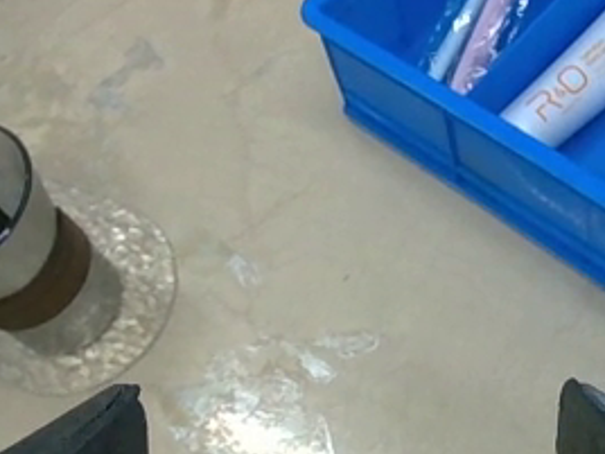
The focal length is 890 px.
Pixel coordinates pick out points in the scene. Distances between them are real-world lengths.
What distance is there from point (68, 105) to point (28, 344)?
0.563 feet

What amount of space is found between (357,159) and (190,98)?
118 mm

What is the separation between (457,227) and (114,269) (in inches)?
7.32

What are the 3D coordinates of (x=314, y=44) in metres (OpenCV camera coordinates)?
(0.008, -0.109, 0.545)

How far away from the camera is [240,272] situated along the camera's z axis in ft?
1.573

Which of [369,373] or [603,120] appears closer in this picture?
[369,373]

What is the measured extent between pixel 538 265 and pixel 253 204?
0.525 ft

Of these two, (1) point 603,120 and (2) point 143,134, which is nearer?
(1) point 603,120

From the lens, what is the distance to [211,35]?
0.570 m

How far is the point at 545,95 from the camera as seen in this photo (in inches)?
17.40

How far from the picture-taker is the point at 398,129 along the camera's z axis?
1.552 ft

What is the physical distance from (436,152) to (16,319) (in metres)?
0.224

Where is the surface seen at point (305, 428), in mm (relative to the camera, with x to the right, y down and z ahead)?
(2, 98, 426)

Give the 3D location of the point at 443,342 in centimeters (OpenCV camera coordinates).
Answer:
(6.9, 5.7, 43.0)

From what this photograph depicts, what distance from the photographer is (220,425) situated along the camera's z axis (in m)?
0.439

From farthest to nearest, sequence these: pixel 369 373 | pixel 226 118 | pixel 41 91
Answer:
pixel 41 91
pixel 226 118
pixel 369 373

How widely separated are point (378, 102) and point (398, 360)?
0.135 m

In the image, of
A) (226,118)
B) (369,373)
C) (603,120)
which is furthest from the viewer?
(226,118)

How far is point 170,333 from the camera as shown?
473 millimetres

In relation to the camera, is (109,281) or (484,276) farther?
(109,281)

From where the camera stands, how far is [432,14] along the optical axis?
496 millimetres

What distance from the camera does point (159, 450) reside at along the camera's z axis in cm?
44.1

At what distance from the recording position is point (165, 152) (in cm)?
53.3
